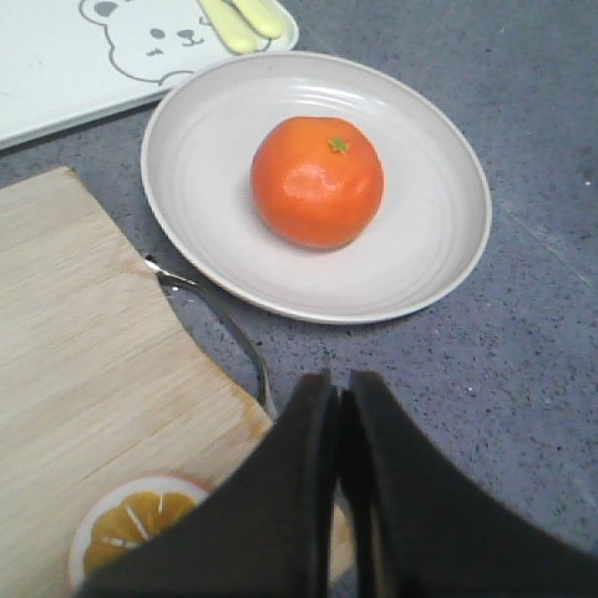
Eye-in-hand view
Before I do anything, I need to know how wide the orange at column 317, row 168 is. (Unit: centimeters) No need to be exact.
About 7 centimeters.
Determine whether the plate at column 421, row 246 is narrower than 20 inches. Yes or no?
Yes.
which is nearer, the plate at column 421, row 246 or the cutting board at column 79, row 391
The cutting board.
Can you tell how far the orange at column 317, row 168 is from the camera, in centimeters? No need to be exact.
About 30 centimeters.
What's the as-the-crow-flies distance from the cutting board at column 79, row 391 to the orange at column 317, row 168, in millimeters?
About 148 millimeters.
